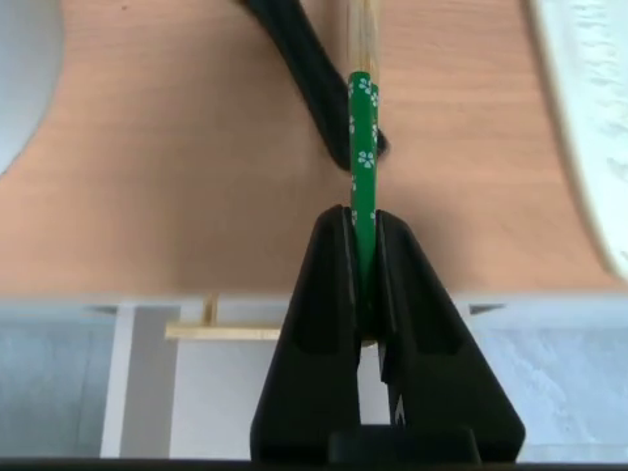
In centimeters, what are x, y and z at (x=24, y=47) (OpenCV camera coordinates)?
(-11.3, -7.4, 17.0)

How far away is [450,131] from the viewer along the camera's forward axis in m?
0.21

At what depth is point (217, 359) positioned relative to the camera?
1.864 feet

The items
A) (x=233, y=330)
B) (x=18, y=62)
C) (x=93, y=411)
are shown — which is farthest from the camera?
(x=93, y=411)

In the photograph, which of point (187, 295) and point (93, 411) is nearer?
point (187, 295)

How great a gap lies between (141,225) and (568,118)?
0.668ft

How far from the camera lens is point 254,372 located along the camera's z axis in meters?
0.56

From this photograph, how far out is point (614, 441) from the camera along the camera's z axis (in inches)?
34.45

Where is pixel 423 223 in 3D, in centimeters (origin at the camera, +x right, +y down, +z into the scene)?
(5.0, -0.6, 19.2)

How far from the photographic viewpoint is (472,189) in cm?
19.9

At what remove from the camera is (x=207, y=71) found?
219 mm

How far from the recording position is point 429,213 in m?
0.19

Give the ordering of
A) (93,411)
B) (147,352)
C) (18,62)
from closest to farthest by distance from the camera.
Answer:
(18,62) → (147,352) → (93,411)

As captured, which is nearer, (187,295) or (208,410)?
(187,295)

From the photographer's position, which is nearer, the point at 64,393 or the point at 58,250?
the point at 58,250

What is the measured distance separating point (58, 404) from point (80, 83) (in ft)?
3.07

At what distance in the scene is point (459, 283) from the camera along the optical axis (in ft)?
0.61

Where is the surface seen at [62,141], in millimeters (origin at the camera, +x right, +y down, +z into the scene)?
(-118, -44, 204)

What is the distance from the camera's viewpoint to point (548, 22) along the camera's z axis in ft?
0.70

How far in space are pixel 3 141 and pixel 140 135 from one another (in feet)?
0.18

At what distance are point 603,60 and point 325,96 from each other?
14.5 cm

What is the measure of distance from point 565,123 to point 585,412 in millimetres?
938

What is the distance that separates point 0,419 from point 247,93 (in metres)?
1.04
